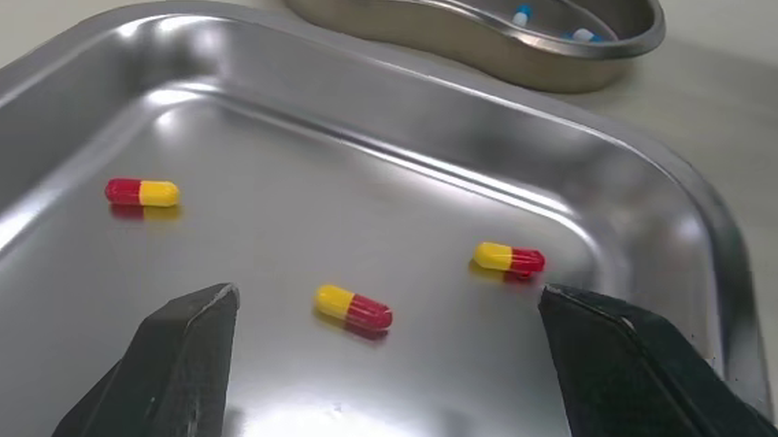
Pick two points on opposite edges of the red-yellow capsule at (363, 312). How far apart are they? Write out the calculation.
Actual size ≈ 2.0 cm
Edge pixels: (315, 294), (391, 323)
Apparent size = √((391 − 315)² + (323 − 294)²) = 81 px
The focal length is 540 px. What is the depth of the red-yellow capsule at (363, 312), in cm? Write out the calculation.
Depth = focal length × actual size / apparent size = 540 × 2.0 / 81 = 13.3 cm
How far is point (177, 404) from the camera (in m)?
0.068
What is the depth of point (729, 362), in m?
0.115
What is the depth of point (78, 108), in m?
0.165
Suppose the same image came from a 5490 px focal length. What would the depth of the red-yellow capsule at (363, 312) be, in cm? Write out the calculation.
Depth = focal length × actual size / apparent size = 5490 × 2.0 / 81 = 135.6 cm
